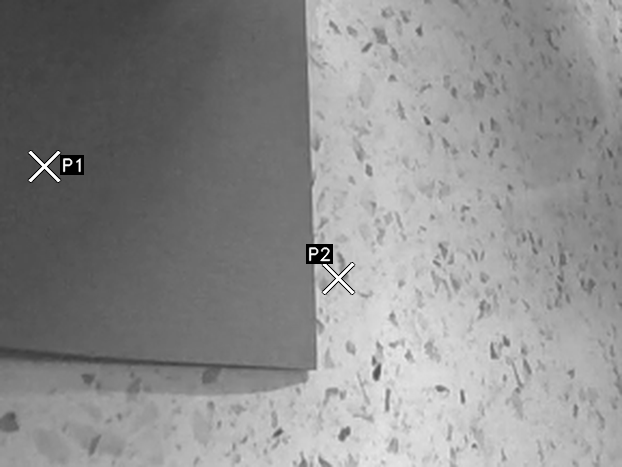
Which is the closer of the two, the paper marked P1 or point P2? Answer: paper marked P1
